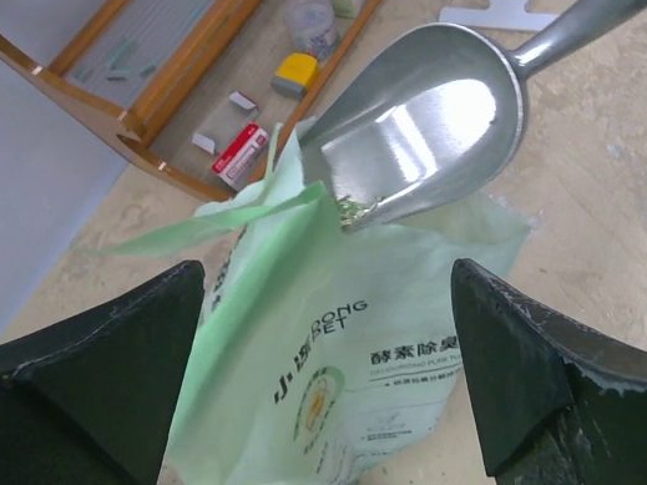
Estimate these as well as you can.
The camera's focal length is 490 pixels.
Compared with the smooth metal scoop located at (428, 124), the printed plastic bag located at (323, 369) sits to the left in the photo.
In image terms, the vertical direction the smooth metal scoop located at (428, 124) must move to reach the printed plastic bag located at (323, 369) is down.
